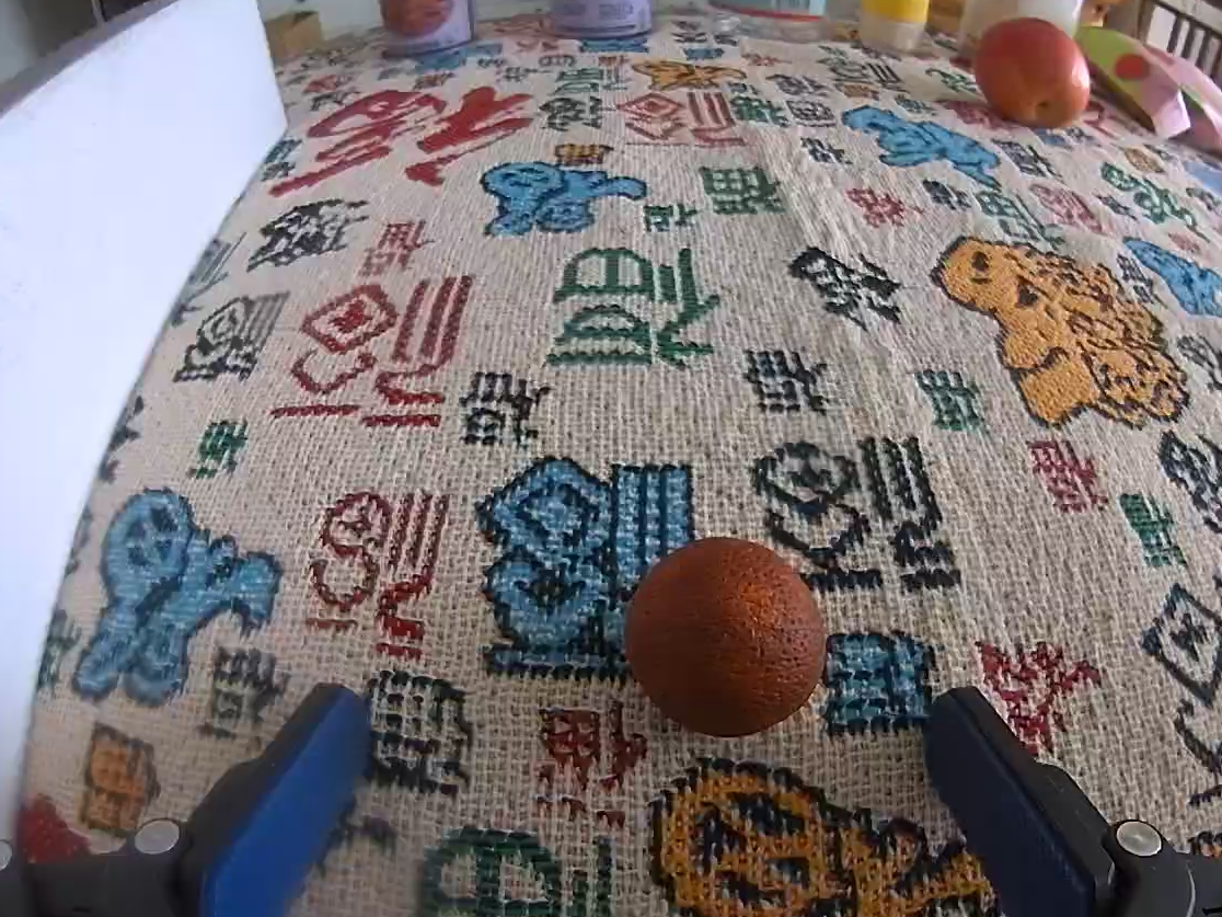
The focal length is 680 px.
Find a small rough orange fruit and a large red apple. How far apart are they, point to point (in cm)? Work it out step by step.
Small rough orange fruit: pixel (721, 639), depth ≈ 9.3 cm
Large red apple: pixel (1032, 70), depth ≈ 25.6 cm
Gap across the image ≈ 31.0 cm
Depth gap = 25.6 − 9.3 = 16.3 cm
Total distance = √(gap across the image² + depth gap²) = √(31.0² + 16.3²) = 35.0 cm
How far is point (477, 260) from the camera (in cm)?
19.6
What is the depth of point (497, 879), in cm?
9.7
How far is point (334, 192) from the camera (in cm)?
23.3
